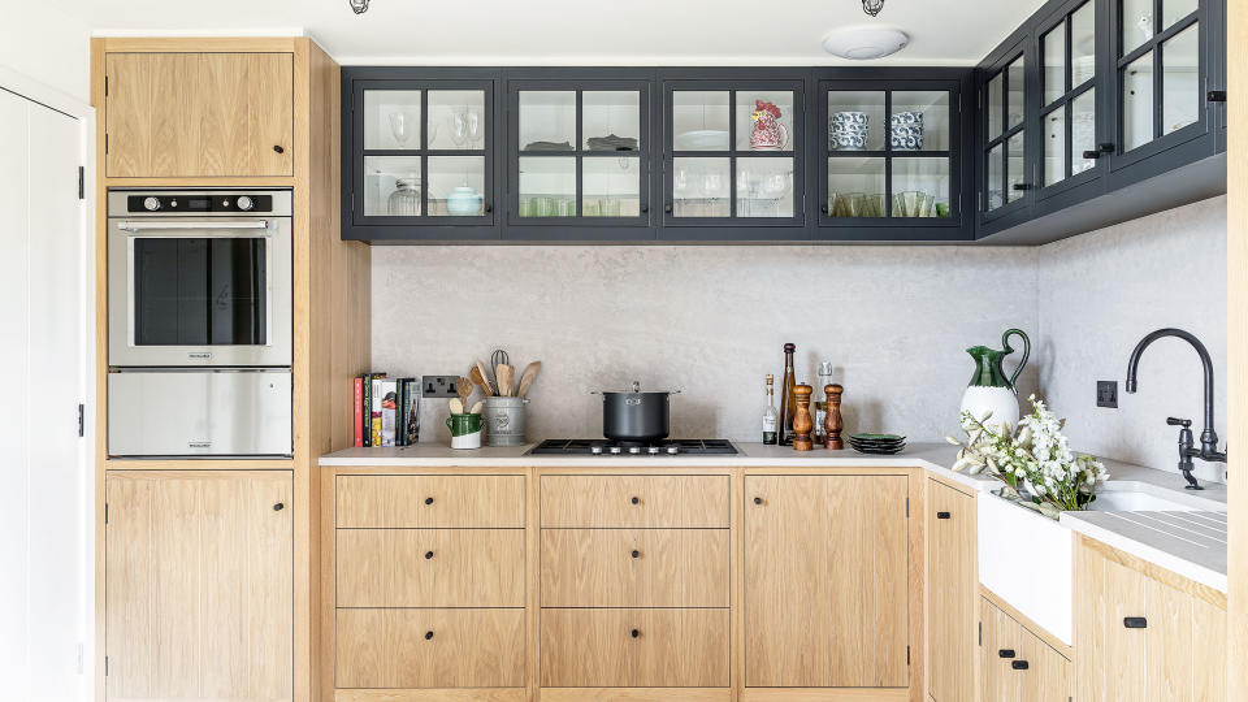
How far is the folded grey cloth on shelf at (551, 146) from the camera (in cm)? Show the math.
Endpoints: (525, 146), (572, 146)
Real size ≈ 17.5 cm
Apparent size = 572 − 525 = 47 px
Focal length ≈ 760 px
Depth = focal length × real size ÷ apparent size = 760 × 17.5 ÷ 47 = 283.0 cm
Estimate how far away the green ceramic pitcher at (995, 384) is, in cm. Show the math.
Endpoints: (1008, 328), (992, 426)
Real size ≈ 34.6 cm
Apparent size = √((1008 − 992)² + (426 − 328)²) = 99 px
Depth = focal length × real size ÷ apparent size = 760 × 34.6 ÷ 99 = 265.6 cm
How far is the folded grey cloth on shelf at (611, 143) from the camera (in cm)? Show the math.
Endpoints: (585, 142), (638, 143)
Real size ≈ 19.5 cm
Apparent size = √((638 − 585)² + (143 − 142)²) = 53 px
Depth = focal length × real size ÷ apparent size = 760 × 19.5 ÷ 53 = 279.6 cm
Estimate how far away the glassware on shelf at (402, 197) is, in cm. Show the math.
Endpoints: (403, 178), (403, 216)
Real size ≈ 13.9 cm
Apparent size = 216 − 178 = 38 px
Depth = focal length × real size ÷ apparent size = 760 × 13.9 ÷ 38 = 278.0 cm
